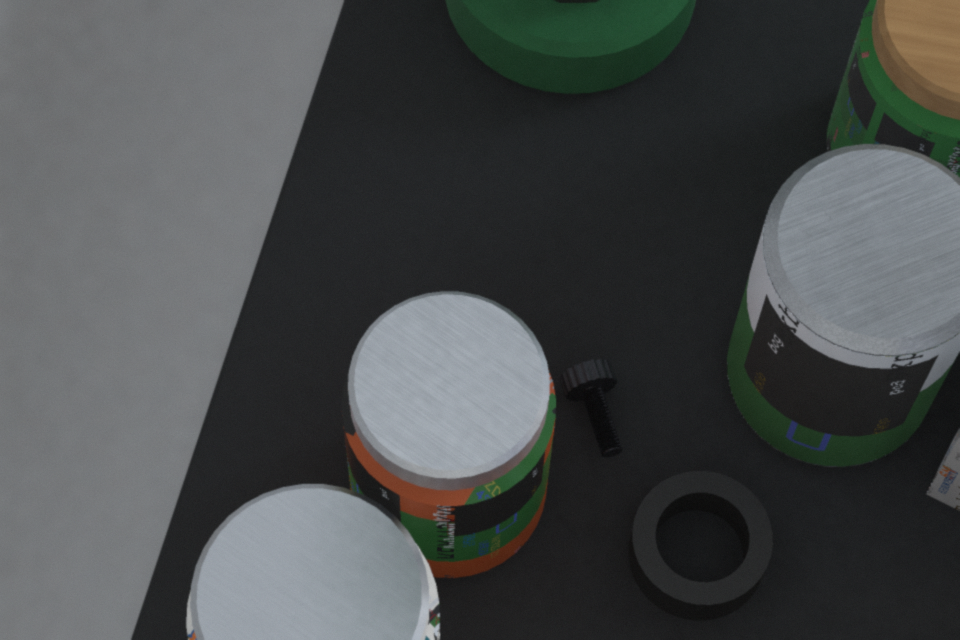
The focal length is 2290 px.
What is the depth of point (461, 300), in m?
0.72
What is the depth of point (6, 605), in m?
1.28
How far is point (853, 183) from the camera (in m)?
0.73
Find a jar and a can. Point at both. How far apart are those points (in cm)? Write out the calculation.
Jar: at (452, 427), depth ~ 70.3 cm
Can: at (850, 306), depth ~ 71.2 cm
Offset across the image ~ 12.9 cm
Depth offset = 71.2 - 70.3 = 0.9 cm
Straight-line distance = sqrt(offset across the image**2 + depth offset**2) = sqrt(12.9**2 + 0.9**2) = 12.9 cm
